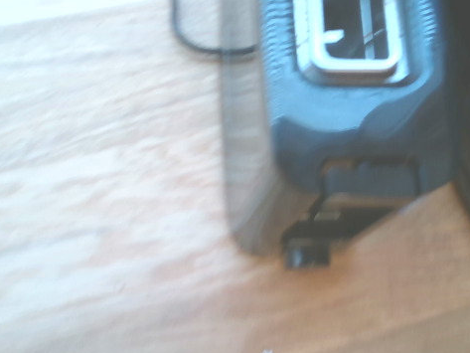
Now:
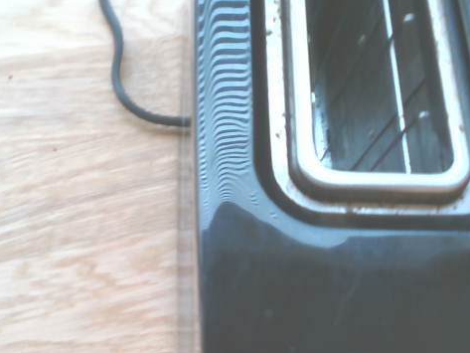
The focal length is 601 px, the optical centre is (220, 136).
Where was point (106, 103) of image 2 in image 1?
[166, 40]
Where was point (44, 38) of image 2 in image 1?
out of view
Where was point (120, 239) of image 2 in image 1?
[182, 133]
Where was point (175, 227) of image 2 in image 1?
[218, 123]
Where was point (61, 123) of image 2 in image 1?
[136, 56]
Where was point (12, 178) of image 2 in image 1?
[107, 94]
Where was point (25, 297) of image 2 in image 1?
[123, 171]
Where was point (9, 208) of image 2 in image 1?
[107, 114]
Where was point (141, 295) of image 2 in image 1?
[199, 169]
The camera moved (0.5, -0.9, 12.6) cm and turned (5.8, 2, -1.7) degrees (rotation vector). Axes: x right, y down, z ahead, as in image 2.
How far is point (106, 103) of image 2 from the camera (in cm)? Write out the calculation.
Match in image 1: (166, 40)
Lens distortion: small
With the camera's turn undone = (166, 40) rotated by (-5.8, -2, 1.7) degrees = (147, 100)
Disparity in x = 147 − 106 = 41 px
Pixels from centre = 147 − 220 = -73 px
Depth = (focal length × move right − pixels from centre × move ahead) / disparity = (601 × 0.5 − (-73) × 12.6) / 41 = (300.5 − (-919.8)) / 41 = 1220.3 / 41 = 29.8 cm
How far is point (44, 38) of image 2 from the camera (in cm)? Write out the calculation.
Match in image 1: out of view, so can't triangulate
Depth ≈ 31.2 cm
